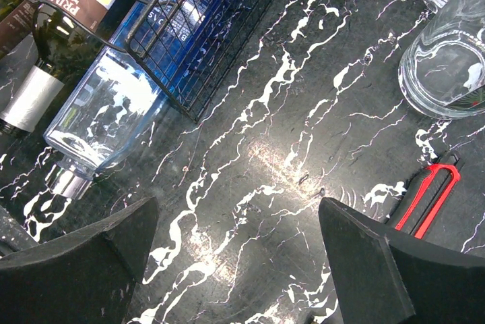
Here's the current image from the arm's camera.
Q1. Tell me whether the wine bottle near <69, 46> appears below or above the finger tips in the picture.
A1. In the picture, the wine bottle near <69, 46> is above the finger tips.

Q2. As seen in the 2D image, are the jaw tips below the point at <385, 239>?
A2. No.

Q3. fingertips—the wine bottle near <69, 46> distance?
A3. About 24.2 cm straight-line.

